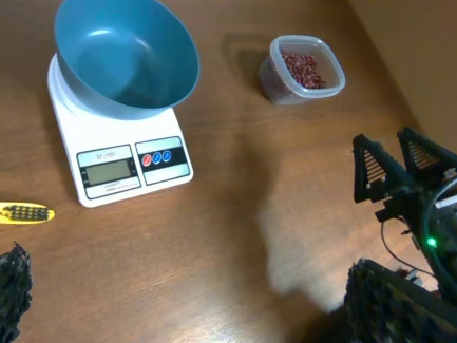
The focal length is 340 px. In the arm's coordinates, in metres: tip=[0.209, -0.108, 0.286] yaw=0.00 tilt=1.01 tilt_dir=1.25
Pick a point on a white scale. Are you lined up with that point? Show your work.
White scale: at (127, 153)
Where the gripper would land if lowered vertically: (50, 312)
Error right in the picture ≈ 0.052 m
Error up in the picture ≈ 0.179 m
Picture right, in the arm's axes = (cos(yaw), sin(yaw)) = (cos(0.00), sin(0.00)) = (1.000, 0.000)
Picture up, in the arm's axes = (-sin(yaw), cos(yaw)) = (0.000, 1.000)
Move = error right * picture right + error up * picture up = 0.052 * (1.000, 0.000) + 0.179 * (0.000, 1.000) = (0.052, 0.179) m
New position = tip + move = (0.209, -0.108) + (0.052, 0.179) = (0.261, 0.071) m
Length of the move = sqrt(0.052^2 + 0.179^2) = 0.186 m
Lined up (within 0.02 m)? 0.186 >= 0.02, so no
